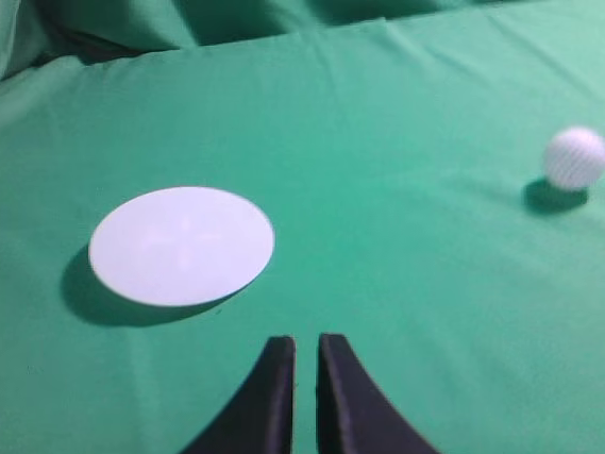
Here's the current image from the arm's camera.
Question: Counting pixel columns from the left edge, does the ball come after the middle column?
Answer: yes

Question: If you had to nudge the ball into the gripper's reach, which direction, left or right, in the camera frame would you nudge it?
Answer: left

